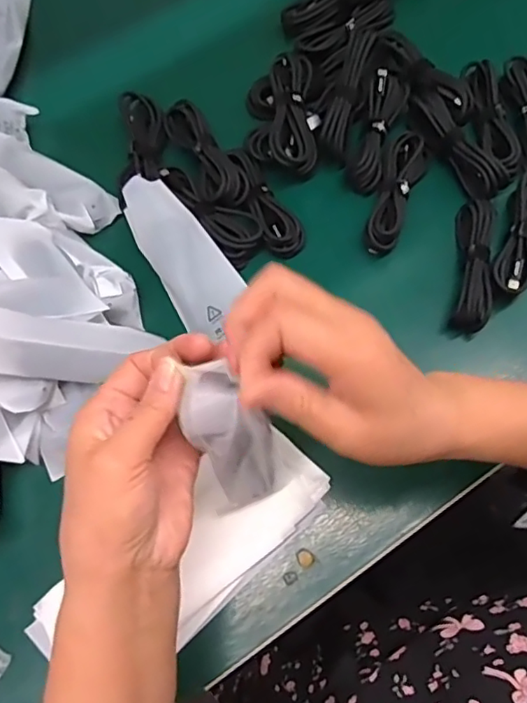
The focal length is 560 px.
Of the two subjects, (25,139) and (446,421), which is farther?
(25,139)

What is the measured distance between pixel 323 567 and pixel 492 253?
26.6 centimetres

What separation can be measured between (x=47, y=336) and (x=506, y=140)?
15.35 inches

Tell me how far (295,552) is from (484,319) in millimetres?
216

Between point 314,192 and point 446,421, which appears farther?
point 314,192

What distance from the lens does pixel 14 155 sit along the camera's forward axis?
0.486m

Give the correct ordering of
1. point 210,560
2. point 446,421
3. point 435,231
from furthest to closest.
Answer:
point 435,231, point 210,560, point 446,421

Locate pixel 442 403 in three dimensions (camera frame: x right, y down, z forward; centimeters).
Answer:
(9.0, 2.6, 27.7)

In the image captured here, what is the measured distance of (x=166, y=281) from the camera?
1.461ft

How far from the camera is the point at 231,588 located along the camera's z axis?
0.379 metres

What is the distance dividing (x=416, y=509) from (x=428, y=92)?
0.348 m

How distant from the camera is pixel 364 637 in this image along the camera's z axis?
0.385 metres

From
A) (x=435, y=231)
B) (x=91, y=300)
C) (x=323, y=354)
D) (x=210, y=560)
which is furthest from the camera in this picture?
(x=435, y=231)

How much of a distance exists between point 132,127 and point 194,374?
299 mm

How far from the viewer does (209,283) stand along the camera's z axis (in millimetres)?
421

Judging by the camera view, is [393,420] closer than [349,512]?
Yes

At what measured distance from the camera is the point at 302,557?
38.3 cm

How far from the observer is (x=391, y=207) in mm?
455

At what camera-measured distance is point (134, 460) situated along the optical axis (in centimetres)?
25.9

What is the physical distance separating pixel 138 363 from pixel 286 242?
0.192 meters

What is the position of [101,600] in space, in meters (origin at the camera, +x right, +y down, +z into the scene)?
(-0.073, 0.113, 0.256)

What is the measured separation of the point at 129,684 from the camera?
265 mm

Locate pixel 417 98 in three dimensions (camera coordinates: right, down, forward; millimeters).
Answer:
(132, -215, 477)
